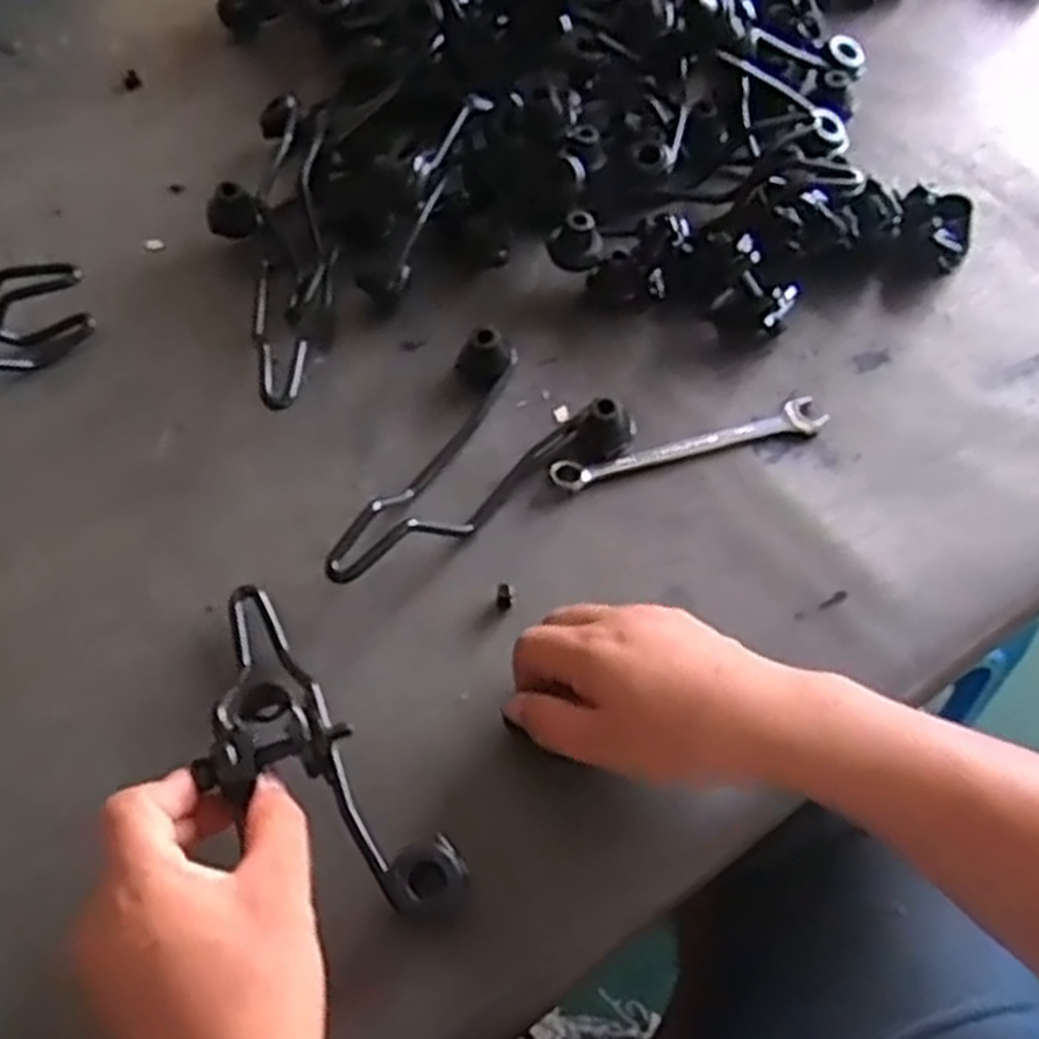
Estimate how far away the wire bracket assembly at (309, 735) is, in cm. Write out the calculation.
Edge pixels: (231, 596), (461, 908)
Physical size parallel to the image plane ≈ 17.6 cm
Apparent size = sqrt((461 - 231)^2 + (908 - 596)^2) = 388 px
Focal length ≈ 1000 px
Depth = focal length * physical size / apparent size = 1000 * 17.6 / 388 = 45.4 cm
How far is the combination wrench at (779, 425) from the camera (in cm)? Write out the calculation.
Edge pixels: (549, 480), (826, 414)
Physical size parallel to the image plane ≈ 16.8 cm
Apparent size = sqrt((826 - 549)^2 + (480 - 414)^2) = 285 px
Depth = focal length * physical size / apparent size = 1000 * 16.8 / 285 = 58.9 cm
